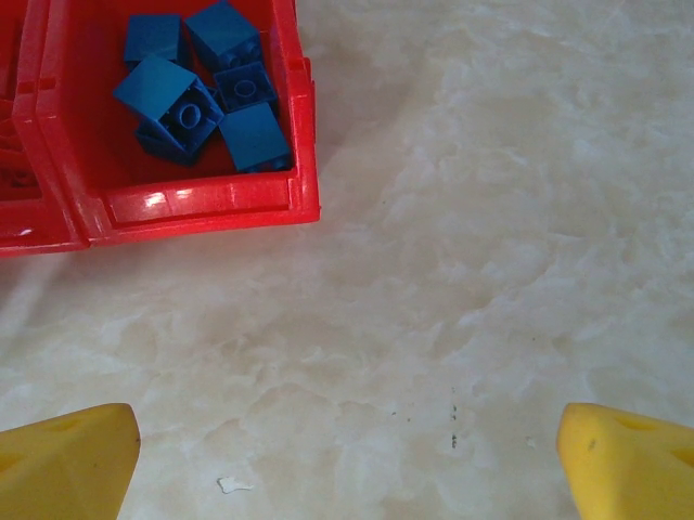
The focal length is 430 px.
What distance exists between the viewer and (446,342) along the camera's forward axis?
23.7 cm

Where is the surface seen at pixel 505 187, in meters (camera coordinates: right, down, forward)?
(0.103, -0.050, 0.275)

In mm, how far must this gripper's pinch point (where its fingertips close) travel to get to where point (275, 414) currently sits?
139

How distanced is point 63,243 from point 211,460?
0.435 feet

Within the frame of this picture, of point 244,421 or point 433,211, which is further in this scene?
point 433,211

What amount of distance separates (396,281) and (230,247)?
99 mm

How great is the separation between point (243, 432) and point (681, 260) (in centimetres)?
27.9

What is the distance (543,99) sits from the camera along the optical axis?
0.995 feet

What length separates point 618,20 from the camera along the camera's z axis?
1.100 feet

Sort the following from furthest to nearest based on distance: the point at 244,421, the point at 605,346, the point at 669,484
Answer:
1. the point at 605,346
2. the point at 244,421
3. the point at 669,484

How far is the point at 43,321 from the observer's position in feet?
0.76

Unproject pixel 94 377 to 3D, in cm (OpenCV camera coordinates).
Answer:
(-13.2, 5.9, 22.2)

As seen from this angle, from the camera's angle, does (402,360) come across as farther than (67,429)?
Yes

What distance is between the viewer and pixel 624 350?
0.788 ft

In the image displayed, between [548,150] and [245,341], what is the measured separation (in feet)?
0.76

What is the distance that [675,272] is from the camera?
0.850 ft

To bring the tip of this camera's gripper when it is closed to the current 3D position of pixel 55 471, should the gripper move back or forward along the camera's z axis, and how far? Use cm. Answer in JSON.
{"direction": "back", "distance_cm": 2.5}

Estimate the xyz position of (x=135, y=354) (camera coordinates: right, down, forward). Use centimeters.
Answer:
(-11.4, 4.8, 22.7)

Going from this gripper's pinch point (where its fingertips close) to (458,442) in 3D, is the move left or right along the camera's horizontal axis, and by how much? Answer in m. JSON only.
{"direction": "right", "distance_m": 0.057}

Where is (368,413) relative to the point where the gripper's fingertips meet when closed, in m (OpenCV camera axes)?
(0.010, 0.042, 0.129)

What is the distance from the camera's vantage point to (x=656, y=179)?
283 millimetres

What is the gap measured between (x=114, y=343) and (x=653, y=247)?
1.063 ft

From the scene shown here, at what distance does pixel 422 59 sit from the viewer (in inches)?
12.25

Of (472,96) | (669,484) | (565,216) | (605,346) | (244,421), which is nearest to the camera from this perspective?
(669,484)

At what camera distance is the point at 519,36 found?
1.064 feet

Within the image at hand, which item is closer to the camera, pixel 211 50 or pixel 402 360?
pixel 402 360

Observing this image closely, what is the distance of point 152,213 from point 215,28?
0.439ft
